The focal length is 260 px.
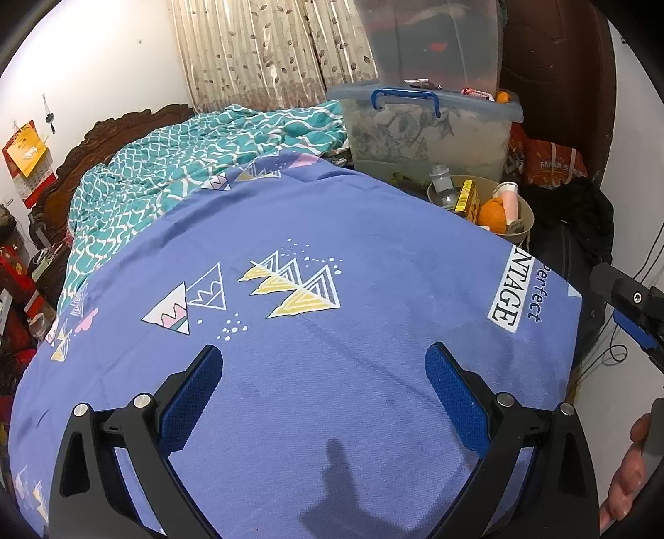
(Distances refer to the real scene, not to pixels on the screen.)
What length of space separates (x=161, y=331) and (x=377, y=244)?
308 millimetres

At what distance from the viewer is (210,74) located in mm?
1398

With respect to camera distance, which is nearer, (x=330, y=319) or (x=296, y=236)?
(x=330, y=319)

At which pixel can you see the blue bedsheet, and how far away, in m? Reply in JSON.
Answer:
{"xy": [332, 332], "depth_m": 0.243}

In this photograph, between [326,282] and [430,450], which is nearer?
[430,450]

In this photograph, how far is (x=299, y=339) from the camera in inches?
9.61

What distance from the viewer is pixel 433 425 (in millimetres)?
164

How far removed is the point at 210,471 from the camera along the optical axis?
158 mm

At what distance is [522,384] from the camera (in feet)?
0.536

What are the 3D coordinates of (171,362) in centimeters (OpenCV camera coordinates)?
(-17.9, 9.8, 24.4)

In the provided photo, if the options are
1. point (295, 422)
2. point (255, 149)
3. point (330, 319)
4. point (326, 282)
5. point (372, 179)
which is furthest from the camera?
point (255, 149)

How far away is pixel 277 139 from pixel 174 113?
5.824 feet

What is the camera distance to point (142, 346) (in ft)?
0.879

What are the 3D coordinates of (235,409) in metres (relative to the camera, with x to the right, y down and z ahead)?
(-0.083, 0.119, 0.200)

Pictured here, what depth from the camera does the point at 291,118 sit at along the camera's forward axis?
82.2cm

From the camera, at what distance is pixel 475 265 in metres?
0.269

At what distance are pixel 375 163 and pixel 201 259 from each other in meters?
0.484

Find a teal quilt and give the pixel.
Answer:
[187, 174]

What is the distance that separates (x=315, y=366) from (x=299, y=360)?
1.7cm
